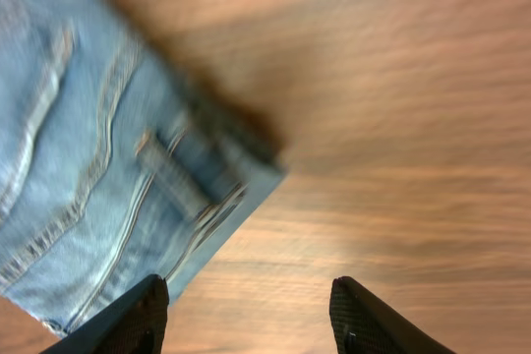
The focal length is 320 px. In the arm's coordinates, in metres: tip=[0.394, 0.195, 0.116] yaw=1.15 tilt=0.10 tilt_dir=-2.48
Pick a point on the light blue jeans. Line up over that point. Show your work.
Light blue jeans: at (105, 175)
Where the gripper would land: (265, 157)
Error right in the image: about -0.114 m
Error up in the image: about -0.018 m
Image right, in the arm's axes = (cos(yaw), sin(yaw)) = (cos(1.15), sin(1.15)) = (0.408, 0.913)
Image up, in the arm's axes = (-sin(yaw), cos(yaw)) = (-0.913, 0.408)
Move = error right * image right + error up * image up = -0.114 * (0.408, 0.913) + (-0.018) * (-0.913, 0.408) = (-0.030, -0.111) m
New position = tip + move = (0.394, 0.195) + (-0.030, -0.111) = (0.364, 0.084) m
Distance to move = sqrt((-0.030)^2 + (-0.111)^2) = 0.115 m
Already lined up (within 0.02 m)? 0.115 >= 0.02, so no
